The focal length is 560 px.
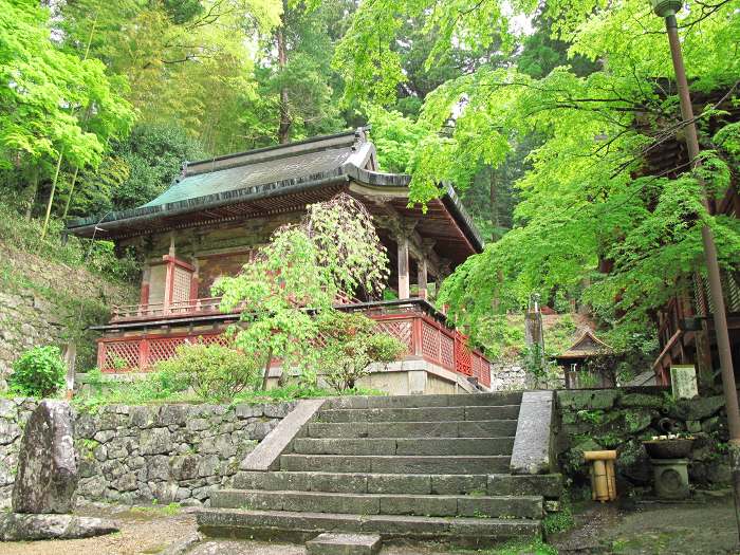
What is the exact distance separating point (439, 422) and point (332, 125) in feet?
71.4

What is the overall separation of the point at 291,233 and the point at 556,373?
16.5m

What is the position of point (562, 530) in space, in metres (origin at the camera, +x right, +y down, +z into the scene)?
(1.68, 2.20, 4.90)

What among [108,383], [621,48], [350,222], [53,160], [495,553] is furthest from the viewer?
[53,160]

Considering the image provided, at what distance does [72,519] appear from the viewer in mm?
5926

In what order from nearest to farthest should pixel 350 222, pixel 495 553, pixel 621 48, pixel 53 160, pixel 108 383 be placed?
1. pixel 495 553
2. pixel 621 48
3. pixel 350 222
4. pixel 108 383
5. pixel 53 160

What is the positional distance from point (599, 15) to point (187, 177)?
14.7 meters

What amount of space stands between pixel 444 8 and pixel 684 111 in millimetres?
2471

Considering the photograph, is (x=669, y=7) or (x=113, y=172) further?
(x=113, y=172)

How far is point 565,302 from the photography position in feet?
92.1

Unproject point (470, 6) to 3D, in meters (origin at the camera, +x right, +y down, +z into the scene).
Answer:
(1.01, -2.71, 5.64)

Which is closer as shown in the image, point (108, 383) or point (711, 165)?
point (711, 165)

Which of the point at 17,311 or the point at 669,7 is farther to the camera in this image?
the point at 17,311

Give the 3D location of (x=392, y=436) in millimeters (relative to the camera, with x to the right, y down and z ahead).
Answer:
(271, 1891, 6727)

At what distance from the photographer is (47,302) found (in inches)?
603

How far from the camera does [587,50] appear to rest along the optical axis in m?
6.50

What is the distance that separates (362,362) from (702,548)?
5563 mm

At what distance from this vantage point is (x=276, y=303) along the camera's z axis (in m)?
8.92

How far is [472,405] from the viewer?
7.17 meters

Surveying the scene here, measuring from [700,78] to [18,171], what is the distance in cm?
1840

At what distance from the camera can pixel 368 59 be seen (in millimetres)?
5672

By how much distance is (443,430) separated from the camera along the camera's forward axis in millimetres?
6594

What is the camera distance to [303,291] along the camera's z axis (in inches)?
363
